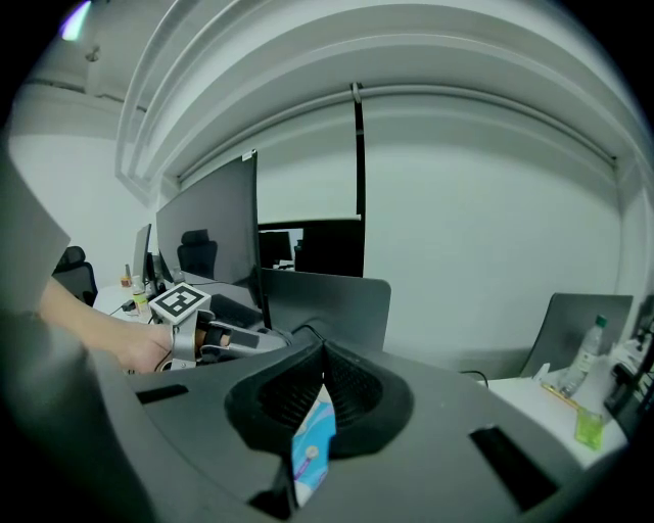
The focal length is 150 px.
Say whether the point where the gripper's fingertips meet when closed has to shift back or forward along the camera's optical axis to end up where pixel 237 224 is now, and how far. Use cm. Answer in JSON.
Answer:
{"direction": "forward", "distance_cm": 11.7}

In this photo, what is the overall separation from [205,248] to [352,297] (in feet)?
1.07

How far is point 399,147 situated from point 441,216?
0.969 feet

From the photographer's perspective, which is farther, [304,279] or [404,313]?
[404,313]

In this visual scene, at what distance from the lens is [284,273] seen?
0.36 metres

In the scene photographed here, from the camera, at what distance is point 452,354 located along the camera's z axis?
47.0 cm

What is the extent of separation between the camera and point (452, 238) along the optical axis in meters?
0.44

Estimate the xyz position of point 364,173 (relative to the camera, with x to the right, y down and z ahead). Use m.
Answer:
(0.141, -0.343, 0.525)

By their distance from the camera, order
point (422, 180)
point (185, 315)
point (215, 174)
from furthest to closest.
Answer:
point (422, 180)
point (215, 174)
point (185, 315)

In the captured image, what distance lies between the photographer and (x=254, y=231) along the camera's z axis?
216 millimetres

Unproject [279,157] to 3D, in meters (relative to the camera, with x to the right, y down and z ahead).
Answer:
(-0.231, -0.521, 0.653)

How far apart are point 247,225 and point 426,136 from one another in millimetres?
669

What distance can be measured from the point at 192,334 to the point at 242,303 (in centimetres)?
12.4

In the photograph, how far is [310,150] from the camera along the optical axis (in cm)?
59.2

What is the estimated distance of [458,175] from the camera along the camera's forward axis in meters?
0.40

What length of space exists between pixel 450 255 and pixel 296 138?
81.5 cm

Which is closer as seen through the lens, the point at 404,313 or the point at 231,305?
the point at 231,305

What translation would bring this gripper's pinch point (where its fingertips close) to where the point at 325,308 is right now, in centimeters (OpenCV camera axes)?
(0.4, 4.9, 23.6)

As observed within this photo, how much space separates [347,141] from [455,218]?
499mm

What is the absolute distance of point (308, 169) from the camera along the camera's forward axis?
60.7 centimetres

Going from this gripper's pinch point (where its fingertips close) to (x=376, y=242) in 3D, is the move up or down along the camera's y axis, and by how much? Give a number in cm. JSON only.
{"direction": "up", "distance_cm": 13.1}

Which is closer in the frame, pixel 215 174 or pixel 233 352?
pixel 233 352

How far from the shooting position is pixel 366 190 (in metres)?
0.53

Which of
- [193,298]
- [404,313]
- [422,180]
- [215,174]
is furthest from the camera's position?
[404,313]

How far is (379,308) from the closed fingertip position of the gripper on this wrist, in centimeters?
22.7

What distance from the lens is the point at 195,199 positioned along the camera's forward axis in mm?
264

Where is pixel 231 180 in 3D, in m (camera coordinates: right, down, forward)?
(-0.157, -0.138, 0.213)
